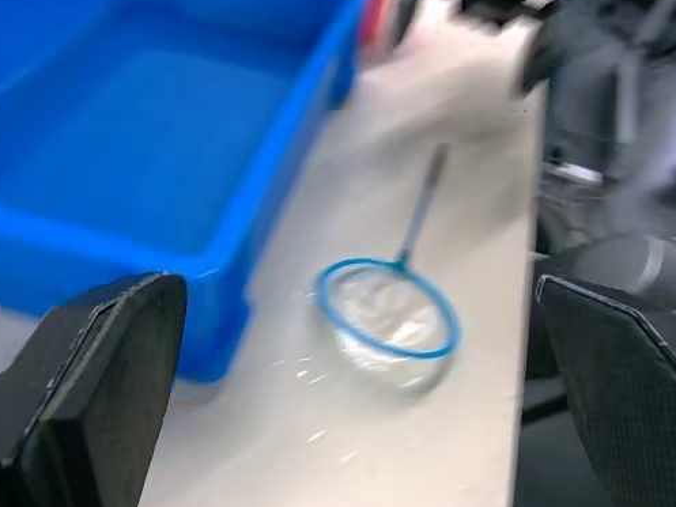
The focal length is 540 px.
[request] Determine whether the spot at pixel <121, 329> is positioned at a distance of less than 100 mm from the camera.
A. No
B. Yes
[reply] B. Yes
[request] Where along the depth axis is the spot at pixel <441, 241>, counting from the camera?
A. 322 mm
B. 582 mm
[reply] A. 322 mm
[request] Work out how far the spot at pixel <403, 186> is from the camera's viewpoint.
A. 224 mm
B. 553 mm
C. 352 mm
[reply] C. 352 mm
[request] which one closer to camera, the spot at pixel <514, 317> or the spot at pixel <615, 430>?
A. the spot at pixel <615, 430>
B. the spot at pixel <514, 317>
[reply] A. the spot at pixel <615, 430>
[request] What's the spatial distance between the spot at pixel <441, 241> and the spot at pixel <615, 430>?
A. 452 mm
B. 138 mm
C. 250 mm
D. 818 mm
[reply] C. 250 mm
